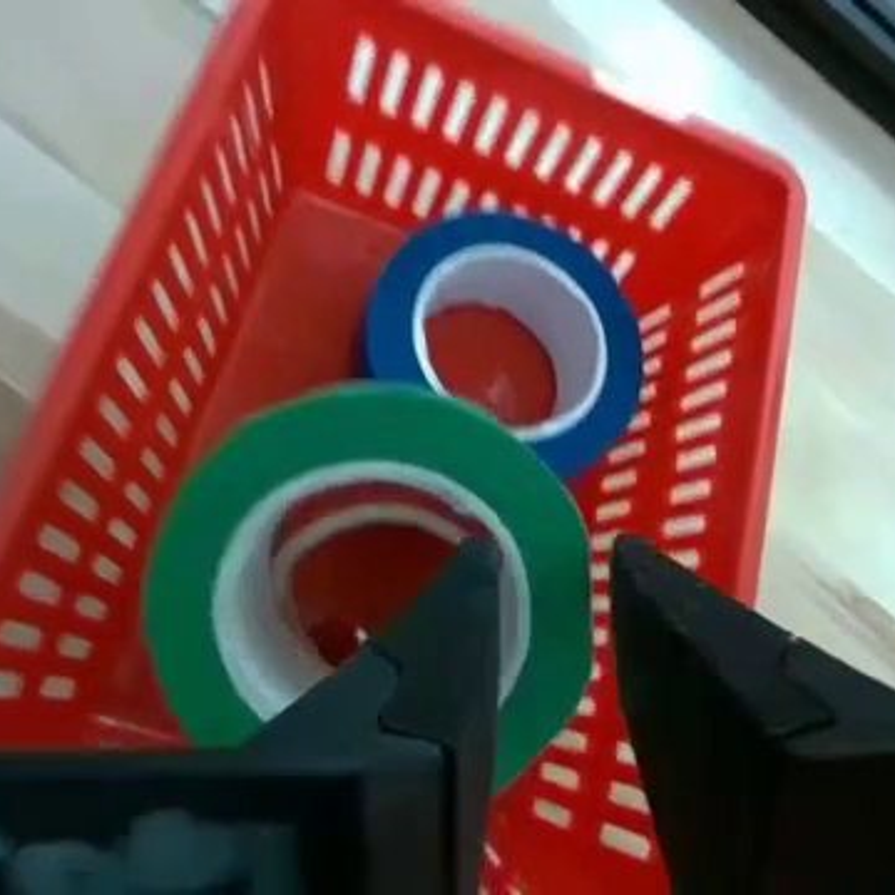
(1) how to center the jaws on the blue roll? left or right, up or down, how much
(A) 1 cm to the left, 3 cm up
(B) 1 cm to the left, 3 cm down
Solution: (A)
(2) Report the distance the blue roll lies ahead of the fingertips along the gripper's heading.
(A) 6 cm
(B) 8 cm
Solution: (B)
